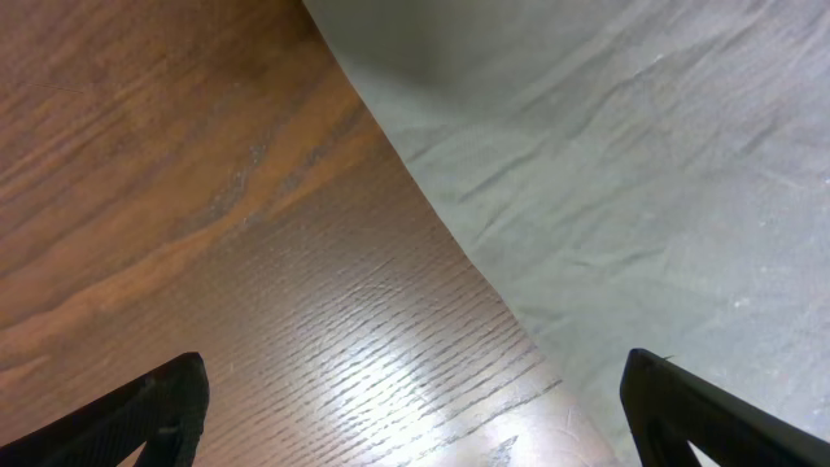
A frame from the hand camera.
Operator: how to center the jaws on the grey cloth near (606, 127)? left or right, up or down, how much
(in metres)
Robot: right by 0.09 metres, up by 0.03 metres
Operator: After a 0.25 metres push forward along its pointing axis, is the end effector still shy of the grey cloth near (606, 127)? (yes/no)
Robot: no
